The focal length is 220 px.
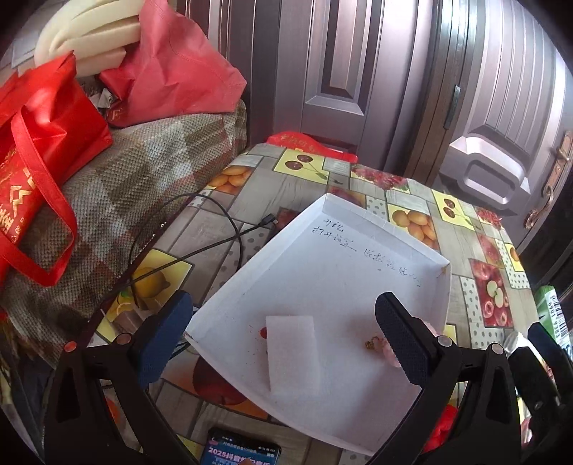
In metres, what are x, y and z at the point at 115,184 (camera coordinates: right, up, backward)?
(-0.280, 0.085, -0.282)

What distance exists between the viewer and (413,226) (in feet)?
1.286

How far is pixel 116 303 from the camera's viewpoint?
227 mm

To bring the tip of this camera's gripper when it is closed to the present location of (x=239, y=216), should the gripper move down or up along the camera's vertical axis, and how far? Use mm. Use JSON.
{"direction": "up", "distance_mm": 67}

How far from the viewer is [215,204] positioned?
373 millimetres

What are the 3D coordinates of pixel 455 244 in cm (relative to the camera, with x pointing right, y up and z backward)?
(36.8, -1.7, -36.7)

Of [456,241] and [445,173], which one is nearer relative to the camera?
[456,241]

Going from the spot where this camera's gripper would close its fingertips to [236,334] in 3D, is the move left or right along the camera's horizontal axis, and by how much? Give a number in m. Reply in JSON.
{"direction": "left", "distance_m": 0.053}

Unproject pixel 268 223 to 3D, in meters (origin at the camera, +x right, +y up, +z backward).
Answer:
(-0.024, 0.021, -0.358)

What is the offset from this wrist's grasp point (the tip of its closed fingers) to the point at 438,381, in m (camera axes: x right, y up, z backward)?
(0.048, -0.010, 0.087)

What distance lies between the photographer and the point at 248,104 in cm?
57.6

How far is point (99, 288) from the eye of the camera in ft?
0.976

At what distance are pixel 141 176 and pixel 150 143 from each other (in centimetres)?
6.4

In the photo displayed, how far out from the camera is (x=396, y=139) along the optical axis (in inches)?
24.18

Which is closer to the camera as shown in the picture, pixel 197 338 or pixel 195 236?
pixel 197 338

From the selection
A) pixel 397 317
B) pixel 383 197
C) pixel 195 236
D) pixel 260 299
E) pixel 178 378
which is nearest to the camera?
pixel 397 317

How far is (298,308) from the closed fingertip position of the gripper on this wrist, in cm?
14.1

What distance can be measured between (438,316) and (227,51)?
78.7cm

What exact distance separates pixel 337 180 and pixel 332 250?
0.208 metres

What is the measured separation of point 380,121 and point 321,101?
21.2cm

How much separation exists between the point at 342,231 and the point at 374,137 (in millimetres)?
505

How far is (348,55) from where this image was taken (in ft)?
1.620

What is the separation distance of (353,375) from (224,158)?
20.33 inches

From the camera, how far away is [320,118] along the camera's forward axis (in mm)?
693

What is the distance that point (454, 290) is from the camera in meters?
0.290

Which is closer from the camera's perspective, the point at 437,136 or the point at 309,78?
the point at 437,136

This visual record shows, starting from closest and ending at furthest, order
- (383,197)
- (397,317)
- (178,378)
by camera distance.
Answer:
1. (397,317)
2. (178,378)
3. (383,197)
